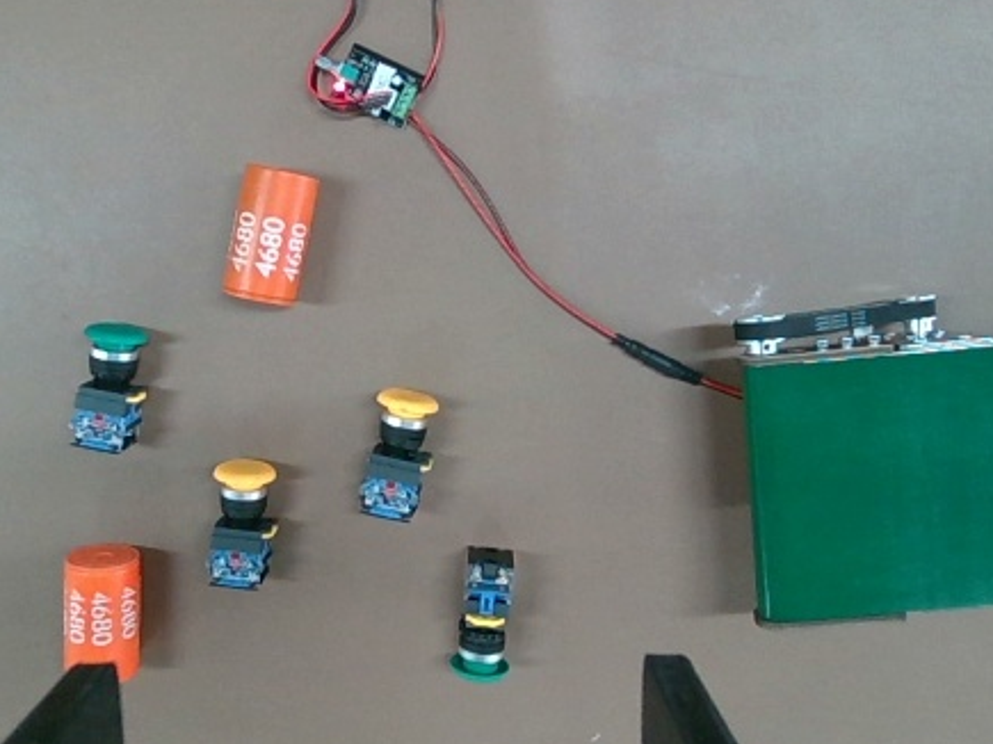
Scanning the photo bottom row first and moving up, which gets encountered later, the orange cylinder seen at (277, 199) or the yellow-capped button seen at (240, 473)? the orange cylinder
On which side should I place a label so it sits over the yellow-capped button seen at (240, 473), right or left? left
